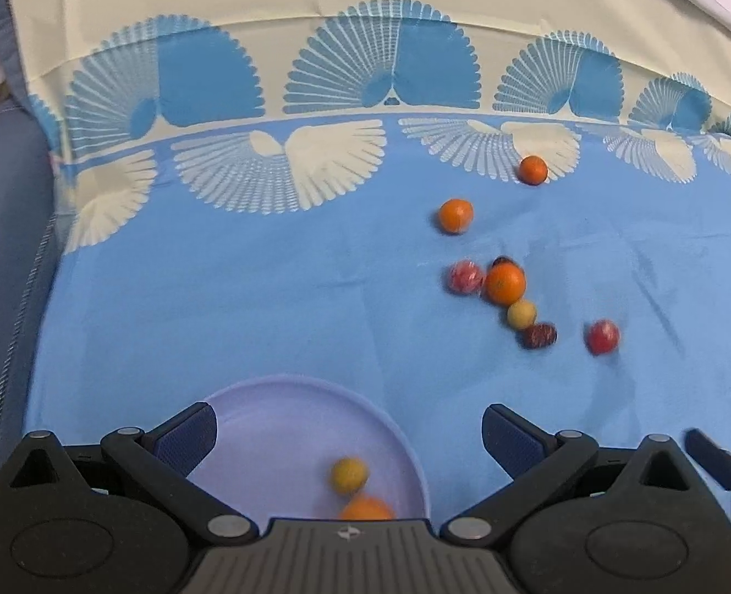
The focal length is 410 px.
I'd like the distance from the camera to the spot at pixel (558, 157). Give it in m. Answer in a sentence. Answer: The camera is separated from the spot at pixel (558, 157) by 0.501 m.
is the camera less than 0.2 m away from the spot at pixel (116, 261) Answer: nope
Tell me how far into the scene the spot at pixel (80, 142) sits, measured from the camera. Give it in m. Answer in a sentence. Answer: The distance between the lens and the spot at pixel (80, 142) is 0.402 m.
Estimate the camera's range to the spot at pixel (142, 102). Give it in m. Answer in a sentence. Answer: The z-distance from the camera to the spot at pixel (142, 102) is 0.409 m.
